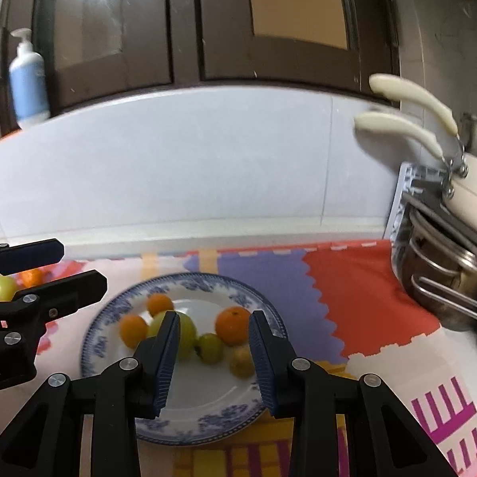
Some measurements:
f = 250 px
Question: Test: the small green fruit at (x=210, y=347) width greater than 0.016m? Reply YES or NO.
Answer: YES.

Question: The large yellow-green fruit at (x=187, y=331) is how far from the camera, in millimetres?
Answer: Its depth is about 216mm.

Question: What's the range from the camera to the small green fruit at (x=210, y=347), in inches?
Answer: The camera is 8.5in from the small green fruit at (x=210, y=347).

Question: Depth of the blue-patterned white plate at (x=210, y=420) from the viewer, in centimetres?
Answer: Estimated at 16.9cm.

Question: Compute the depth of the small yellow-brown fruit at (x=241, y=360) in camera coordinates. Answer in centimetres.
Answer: I'd say 20.8cm.

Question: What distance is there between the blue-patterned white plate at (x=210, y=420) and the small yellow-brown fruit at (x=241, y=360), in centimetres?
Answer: I'd say 6.2cm.

